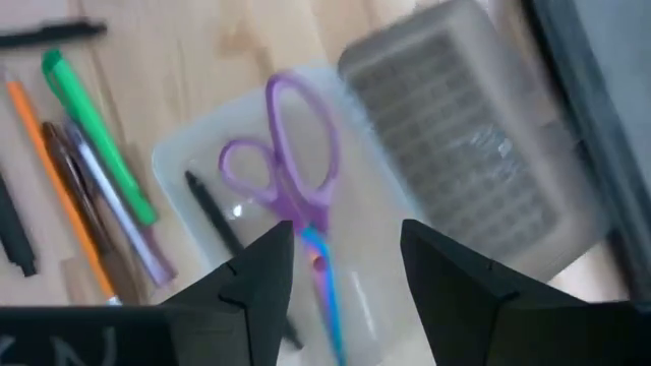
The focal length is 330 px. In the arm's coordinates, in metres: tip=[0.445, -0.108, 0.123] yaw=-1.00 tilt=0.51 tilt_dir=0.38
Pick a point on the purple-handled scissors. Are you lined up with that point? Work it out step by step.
Purple-handled scissors: pixel (299, 202)
Going straight down, the gripper lands at: (321, 234)
Gap right in the image ≈ -0.016 m
Gap up in the image ≈ 0.022 m
Image right, in the arm's axes = (cos(yaw), sin(yaw)) = (cos(-1.00), sin(-1.00)) = (0.540, -0.841)
Image up, in the arm's axes = (-sin(yaw), cos(yaw)) = (0.841, 0.540)
Move = gap right × image right + gap up × image up = -0.016 × (0.540, -0.841) + 0.022 × (0.841, 0.540) = (0.010, 0.025) m
Target = tip + move = (0.445, -0.108) + (0.010, 0.025) = (0.455, -0.083) m
Length of the move = √(0.010² + 0.025²) = 0.027 m
Lined up (within 0.02 m)? 0.027 ≥ 0.02, so no
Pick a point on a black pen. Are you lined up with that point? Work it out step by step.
Black pen: pixel (206, 202)
Going straight down, the gripper lands at: (321, 234)
Gap right in the image ≈ -0.078 m
Gap up in the image ≈ 0.021 m
Image right, in the arm's axes = (cos(yaw), sin(yaw)) = (cos(-1.00), sin(-1.00)) = (0.540, -0.841)
Image up, in the arm's axes = (-sin(yaw), cos(yaw)) = (0.841, 0.540)
Move = gap right × image right + gap up × image up = -0.078 × (0.540, -0.841) + 0.021 × (0.841, 0.540) = (-0.024, 0.077) m
Target = tip + move = (0.445, -0.108) + (-0.024, 0.077) = (0.421, -0.031) m
Length of the move = √((-0.024)² + 0.077²) = 0.081 m
Lined up (within 0.02 m)? 0.081 ≥ 0.02, so no
